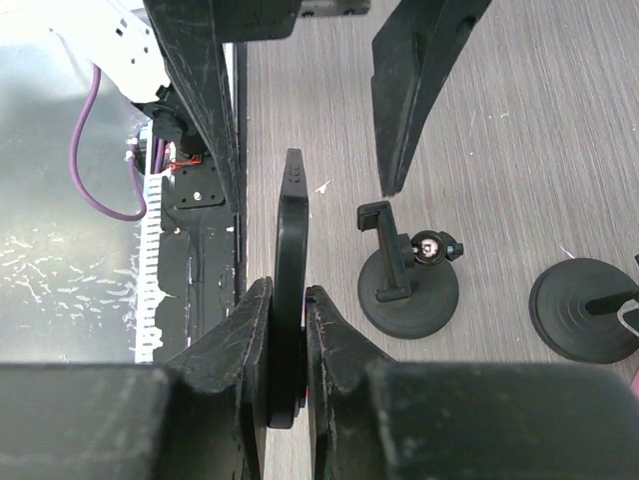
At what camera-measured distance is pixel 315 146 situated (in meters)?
0.572

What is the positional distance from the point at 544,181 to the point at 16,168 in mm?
726

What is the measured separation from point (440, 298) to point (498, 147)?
0.207 meters

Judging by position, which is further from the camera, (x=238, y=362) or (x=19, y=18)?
(x=19, y=18)

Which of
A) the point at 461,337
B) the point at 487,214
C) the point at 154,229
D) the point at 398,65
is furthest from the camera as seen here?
the point at 154,229

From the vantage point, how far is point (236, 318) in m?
0.104

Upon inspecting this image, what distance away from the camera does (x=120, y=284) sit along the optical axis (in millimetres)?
546

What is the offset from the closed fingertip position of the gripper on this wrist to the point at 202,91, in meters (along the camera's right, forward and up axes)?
(-0.031, 0.002, 0.070)

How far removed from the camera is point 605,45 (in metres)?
0.565

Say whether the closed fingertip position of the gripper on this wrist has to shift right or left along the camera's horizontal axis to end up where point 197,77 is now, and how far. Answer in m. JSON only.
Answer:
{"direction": "left", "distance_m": 0.032}

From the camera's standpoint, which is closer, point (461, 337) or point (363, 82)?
point (461, 337)

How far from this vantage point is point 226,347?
0.086 metres

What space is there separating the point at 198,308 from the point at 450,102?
416 millimetres

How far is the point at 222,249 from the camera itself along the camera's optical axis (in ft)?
1.790

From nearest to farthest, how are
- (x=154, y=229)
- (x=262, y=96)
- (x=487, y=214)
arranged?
(x=487, y=214), (x=154, y=229), (x=262, y=96)

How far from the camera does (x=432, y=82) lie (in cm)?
17.3

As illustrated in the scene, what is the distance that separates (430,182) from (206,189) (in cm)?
28.8

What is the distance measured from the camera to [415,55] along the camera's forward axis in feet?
0.555

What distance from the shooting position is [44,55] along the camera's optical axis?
673mm

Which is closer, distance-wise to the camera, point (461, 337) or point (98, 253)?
point (461, 337)

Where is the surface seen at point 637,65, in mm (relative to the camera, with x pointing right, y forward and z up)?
(394, 552, 216)

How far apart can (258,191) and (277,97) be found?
0.464ft

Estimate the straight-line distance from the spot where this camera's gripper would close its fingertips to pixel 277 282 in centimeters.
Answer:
3.5

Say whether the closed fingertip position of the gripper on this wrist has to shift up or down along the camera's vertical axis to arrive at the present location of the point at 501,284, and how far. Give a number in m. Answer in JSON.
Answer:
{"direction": "down", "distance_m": 0.033}

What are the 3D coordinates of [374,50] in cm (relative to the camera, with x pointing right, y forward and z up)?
(2.6, 20.5, 8.9)

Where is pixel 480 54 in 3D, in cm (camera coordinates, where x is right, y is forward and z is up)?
(21.3, 58.2, 24.6)

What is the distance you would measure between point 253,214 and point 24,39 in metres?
0.521
